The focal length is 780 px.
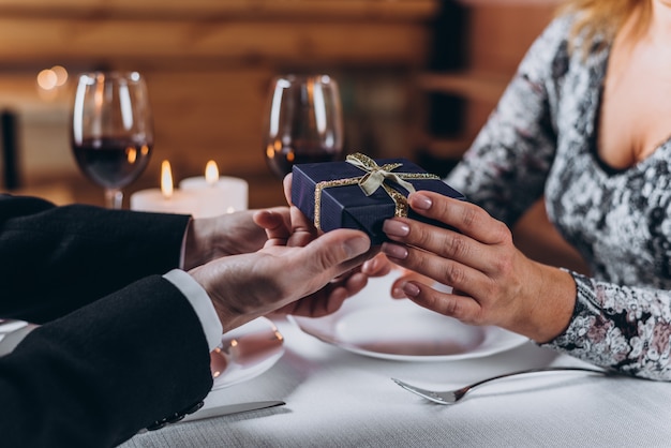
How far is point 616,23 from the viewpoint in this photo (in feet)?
4.40

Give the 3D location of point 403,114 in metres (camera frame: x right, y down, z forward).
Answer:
(0.33, -0.54, 3.82)

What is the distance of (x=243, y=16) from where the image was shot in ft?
11.0

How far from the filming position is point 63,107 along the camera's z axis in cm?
293

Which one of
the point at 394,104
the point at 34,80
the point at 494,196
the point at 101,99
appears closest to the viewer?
the point at 101,99

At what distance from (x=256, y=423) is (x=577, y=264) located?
2389 millimetres

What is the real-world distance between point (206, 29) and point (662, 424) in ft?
9.70

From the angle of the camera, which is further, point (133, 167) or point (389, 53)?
point (389, 53)

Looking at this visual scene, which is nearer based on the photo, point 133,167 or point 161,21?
point 133,167

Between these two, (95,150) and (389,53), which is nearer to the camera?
(95,150)

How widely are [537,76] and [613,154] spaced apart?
25 cm

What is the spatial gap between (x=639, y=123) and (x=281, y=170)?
58 centimetres

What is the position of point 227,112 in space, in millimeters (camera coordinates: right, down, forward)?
(-483, -503, 3494)

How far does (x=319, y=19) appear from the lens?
3.52m

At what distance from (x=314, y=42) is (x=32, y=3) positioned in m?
1.19

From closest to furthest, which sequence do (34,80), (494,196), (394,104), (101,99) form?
(101,99), (494,196), (34,80), (394,104)

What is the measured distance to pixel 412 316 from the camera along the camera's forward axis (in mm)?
942

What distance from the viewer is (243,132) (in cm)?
354

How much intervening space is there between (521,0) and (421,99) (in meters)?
0.70

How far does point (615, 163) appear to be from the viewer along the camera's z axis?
1262 mm

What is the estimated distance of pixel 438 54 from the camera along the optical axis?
3.76 meters

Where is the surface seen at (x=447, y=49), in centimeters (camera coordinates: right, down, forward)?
(54, -84, 375)

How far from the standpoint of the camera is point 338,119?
1130 mm
